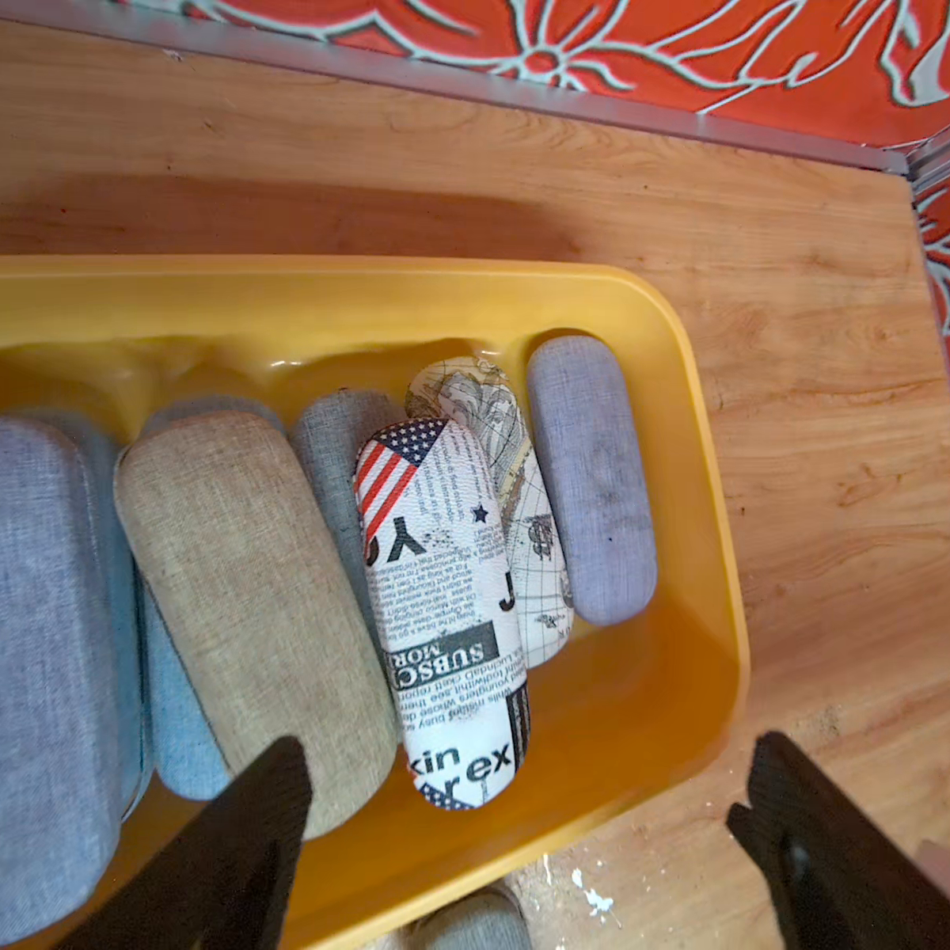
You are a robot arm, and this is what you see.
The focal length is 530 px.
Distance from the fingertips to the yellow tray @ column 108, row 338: 0.240m.
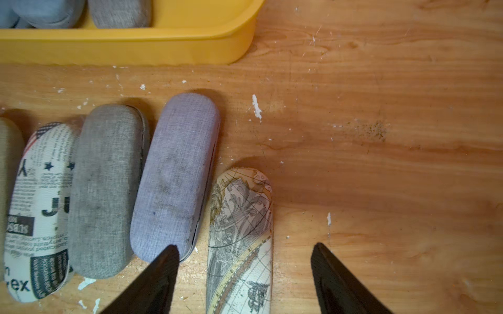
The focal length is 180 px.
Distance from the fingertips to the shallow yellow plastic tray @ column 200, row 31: 0.158m.
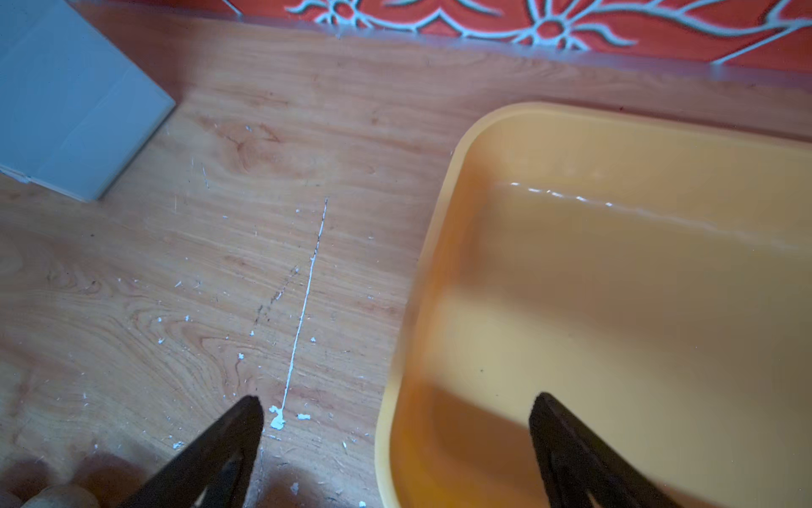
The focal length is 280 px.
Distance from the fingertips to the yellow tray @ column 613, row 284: 0.204m.
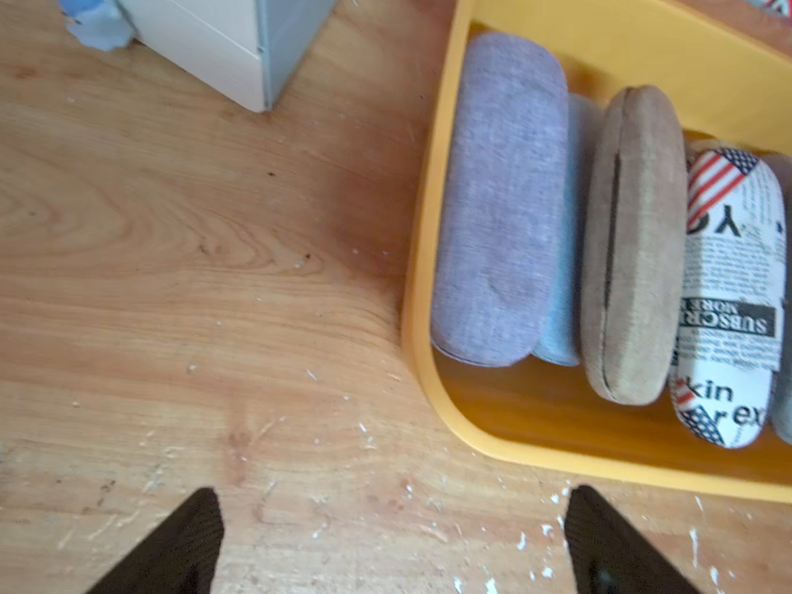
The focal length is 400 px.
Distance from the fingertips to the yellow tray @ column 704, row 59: 0.313m.
